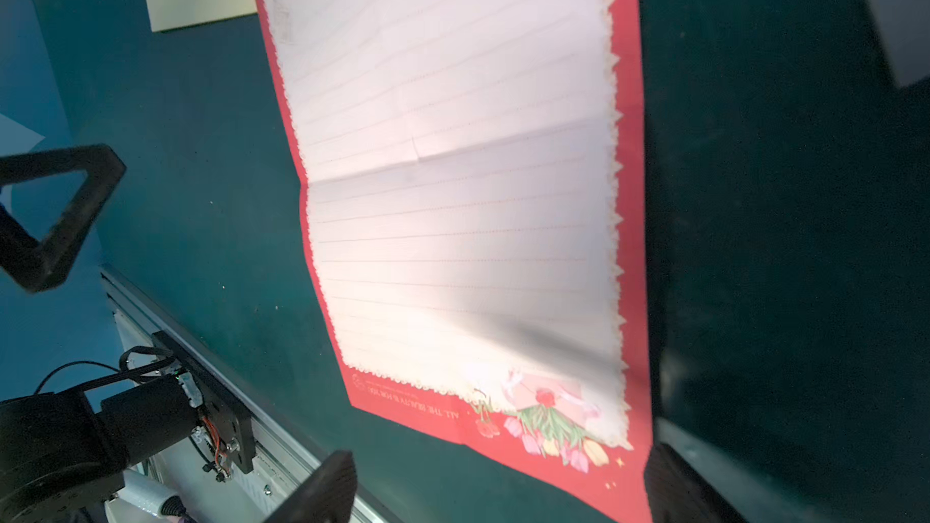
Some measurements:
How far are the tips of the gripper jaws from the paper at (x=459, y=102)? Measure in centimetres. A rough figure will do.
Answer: 11 cm
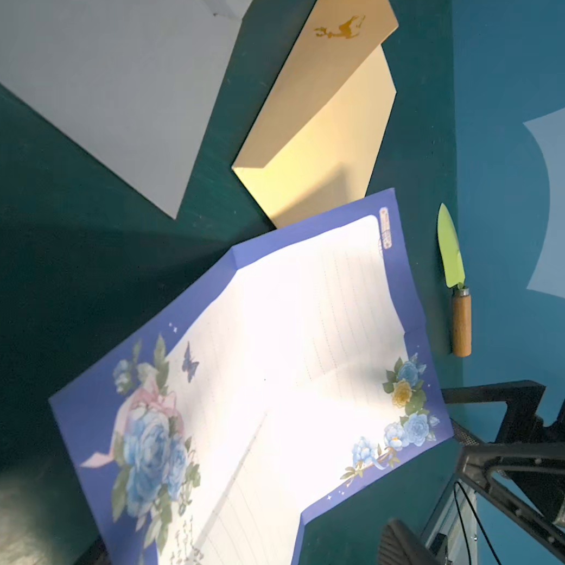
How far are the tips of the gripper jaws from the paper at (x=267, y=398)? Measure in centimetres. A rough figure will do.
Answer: 11 cm
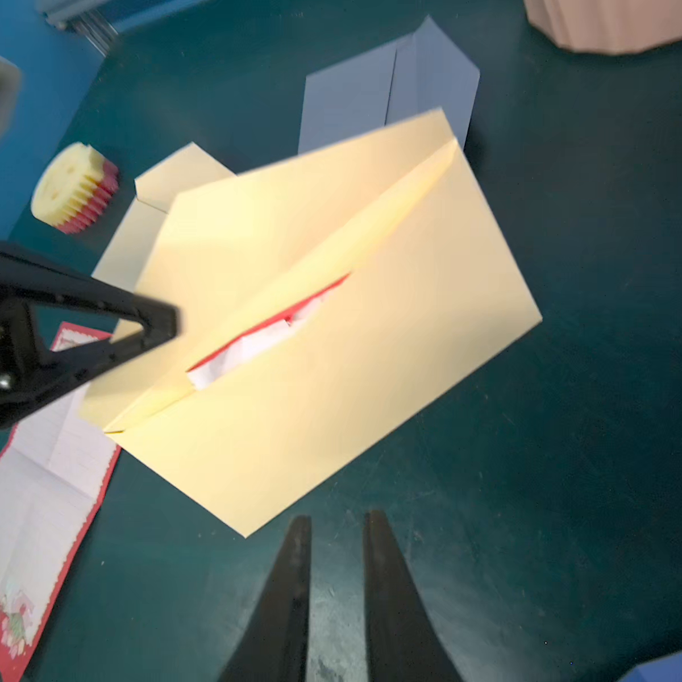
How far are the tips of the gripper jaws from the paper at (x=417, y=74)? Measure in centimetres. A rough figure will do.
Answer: 33 cm
